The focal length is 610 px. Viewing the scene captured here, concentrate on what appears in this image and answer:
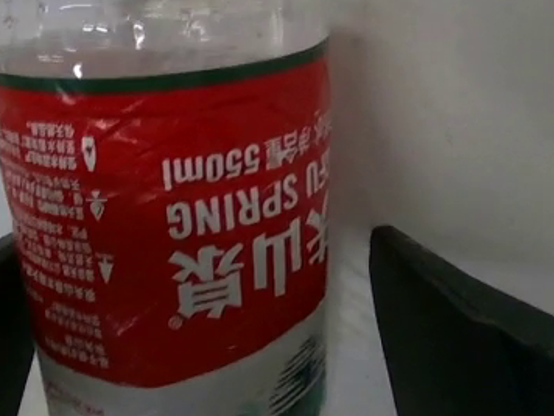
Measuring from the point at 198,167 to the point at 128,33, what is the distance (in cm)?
2.2

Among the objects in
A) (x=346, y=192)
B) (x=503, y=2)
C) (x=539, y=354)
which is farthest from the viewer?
(x=346, y=192)

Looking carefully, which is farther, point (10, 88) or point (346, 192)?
point (346, 192)

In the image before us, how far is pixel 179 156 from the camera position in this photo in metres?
0.088

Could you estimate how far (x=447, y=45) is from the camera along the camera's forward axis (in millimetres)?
133

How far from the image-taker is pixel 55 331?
10.7 centimetres

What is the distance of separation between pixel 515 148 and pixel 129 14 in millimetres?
95

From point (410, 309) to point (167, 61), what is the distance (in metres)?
0.069

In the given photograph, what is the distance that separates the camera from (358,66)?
13.8cm

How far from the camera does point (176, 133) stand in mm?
87

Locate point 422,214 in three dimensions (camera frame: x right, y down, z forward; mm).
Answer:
(35, 1, 150)

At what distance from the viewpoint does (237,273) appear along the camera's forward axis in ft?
0.328

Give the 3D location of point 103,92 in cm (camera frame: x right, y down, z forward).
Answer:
(-2.5, -1.6, 8.4)

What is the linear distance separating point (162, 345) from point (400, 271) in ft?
0.172

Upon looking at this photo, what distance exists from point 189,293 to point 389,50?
73mm

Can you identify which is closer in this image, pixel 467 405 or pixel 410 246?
pixel 467 405

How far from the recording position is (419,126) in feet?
0.465

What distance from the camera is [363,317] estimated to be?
16.5 centimetres

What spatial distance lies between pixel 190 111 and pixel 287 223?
2.7cm

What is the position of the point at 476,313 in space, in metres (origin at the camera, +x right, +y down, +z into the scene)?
(0.029, 0.015, 0.093)

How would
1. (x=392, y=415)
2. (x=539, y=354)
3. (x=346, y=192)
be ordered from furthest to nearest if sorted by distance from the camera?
(x=392, y=415) > (x=346, y=192) > (x=539, y=354)

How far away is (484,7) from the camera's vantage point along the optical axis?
0.129m
